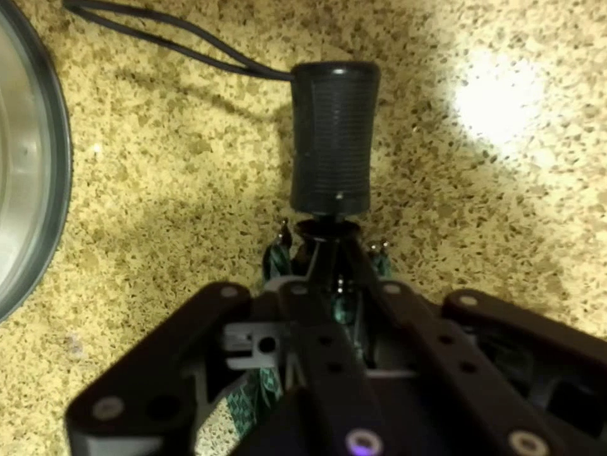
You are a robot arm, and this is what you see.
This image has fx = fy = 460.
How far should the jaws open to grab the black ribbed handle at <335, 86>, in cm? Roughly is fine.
3 centimetres
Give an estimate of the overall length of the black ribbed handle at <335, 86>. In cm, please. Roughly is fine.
5 centimetres
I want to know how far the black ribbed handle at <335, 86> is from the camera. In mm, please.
153 millimetres
